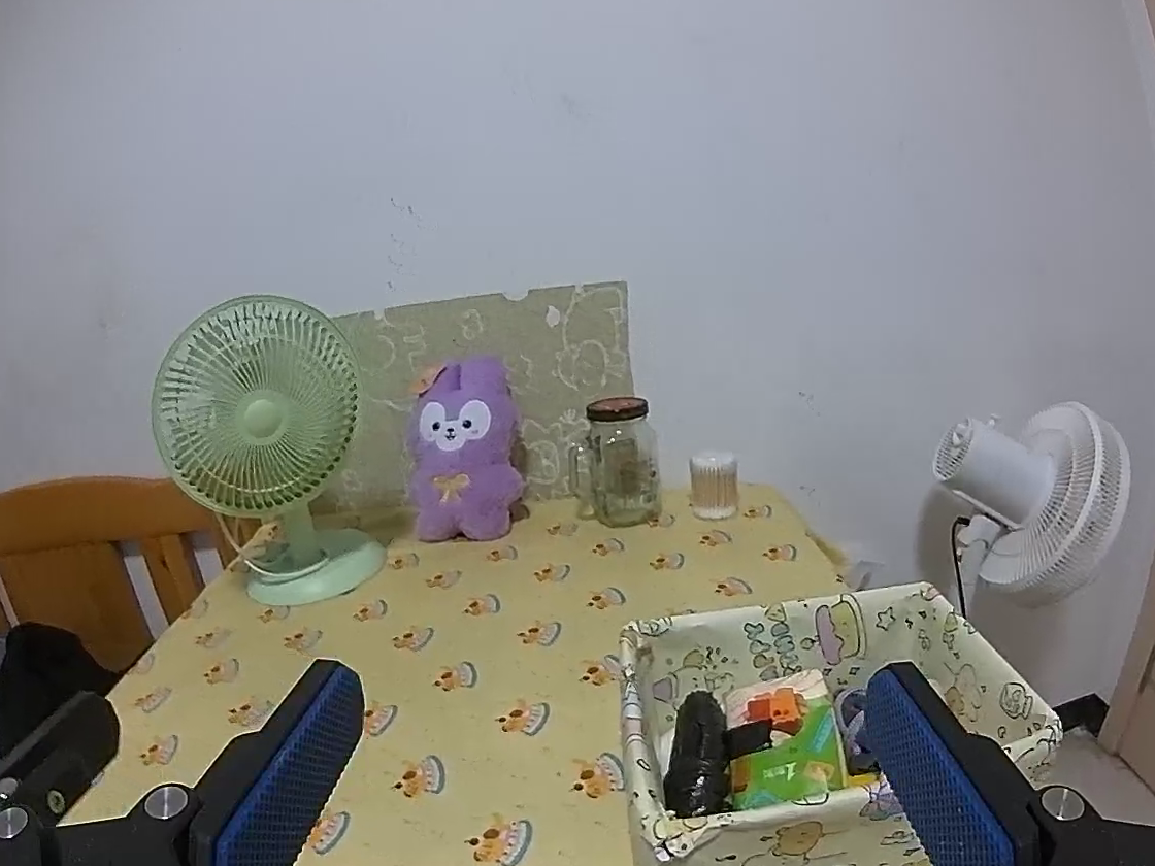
To end up at the purple plush toy, should the white fan be nudged left or right? Left.
Suppose the fingers open to 6 centimetres. Is the purple plush toy narrow enough to slip between them? No.
